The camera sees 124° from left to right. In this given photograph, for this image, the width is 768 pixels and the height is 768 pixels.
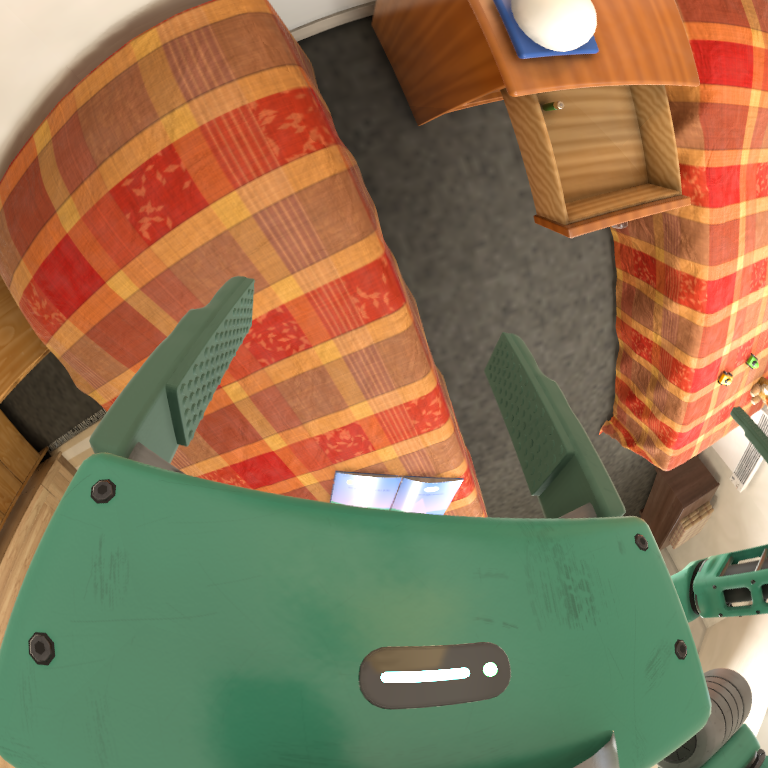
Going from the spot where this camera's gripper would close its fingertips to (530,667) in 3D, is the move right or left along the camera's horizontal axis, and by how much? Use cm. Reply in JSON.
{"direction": "right", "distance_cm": 2.1}

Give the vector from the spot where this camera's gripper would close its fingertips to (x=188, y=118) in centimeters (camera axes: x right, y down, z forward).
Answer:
(-28.0, -36.0, 21.1)

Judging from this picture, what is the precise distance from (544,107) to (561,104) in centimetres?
4.3

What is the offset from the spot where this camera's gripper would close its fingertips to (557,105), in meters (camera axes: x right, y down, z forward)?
(0.262, -0.393, 0.224)

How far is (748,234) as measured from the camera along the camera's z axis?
604mm

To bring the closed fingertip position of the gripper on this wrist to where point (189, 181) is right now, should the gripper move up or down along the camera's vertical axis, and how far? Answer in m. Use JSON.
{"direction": "up", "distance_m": 0.276}

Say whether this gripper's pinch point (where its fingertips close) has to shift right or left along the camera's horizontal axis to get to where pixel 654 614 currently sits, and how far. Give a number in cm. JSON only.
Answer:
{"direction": "right", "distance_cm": 5.0}

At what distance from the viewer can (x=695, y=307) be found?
79.7cm

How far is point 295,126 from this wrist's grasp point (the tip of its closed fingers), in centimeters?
49.6

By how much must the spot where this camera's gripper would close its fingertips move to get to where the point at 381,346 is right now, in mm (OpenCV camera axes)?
(-3, -55, 600)

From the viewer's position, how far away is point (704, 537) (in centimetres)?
194.9

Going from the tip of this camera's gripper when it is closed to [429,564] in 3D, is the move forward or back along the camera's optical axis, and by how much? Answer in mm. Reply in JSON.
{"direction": "back", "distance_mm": 101}

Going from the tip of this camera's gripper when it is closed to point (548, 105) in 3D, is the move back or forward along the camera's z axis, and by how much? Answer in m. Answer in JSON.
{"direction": "forward", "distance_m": 0.244}

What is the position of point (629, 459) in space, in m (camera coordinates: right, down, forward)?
(1.668, 0.513, 1.969)

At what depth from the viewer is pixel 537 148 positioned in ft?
1.333

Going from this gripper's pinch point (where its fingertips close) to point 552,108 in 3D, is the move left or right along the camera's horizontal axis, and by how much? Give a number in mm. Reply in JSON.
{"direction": "right", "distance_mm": 262}

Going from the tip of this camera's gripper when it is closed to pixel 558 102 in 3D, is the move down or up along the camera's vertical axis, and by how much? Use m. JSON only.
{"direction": "up", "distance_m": 0.397}

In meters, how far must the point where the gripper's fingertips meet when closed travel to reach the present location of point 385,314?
0.569
